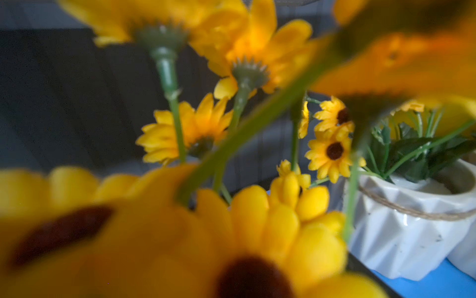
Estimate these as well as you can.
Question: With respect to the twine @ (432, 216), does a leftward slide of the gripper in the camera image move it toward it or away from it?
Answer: away from it

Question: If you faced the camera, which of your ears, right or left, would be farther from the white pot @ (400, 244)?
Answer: right

